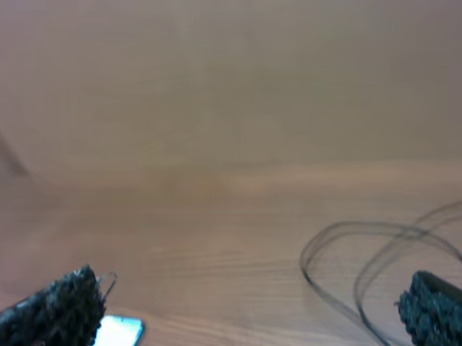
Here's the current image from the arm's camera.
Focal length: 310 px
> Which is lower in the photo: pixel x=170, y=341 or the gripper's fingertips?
In the photo, pixel x=170, y=341 appears lower than the gripper's fingertips.
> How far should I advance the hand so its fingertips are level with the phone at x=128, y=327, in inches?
Around 9.5 inches to go.
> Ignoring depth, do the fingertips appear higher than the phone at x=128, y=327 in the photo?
Yes.
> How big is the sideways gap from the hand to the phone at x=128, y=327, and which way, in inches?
It's 7.5 inches left.
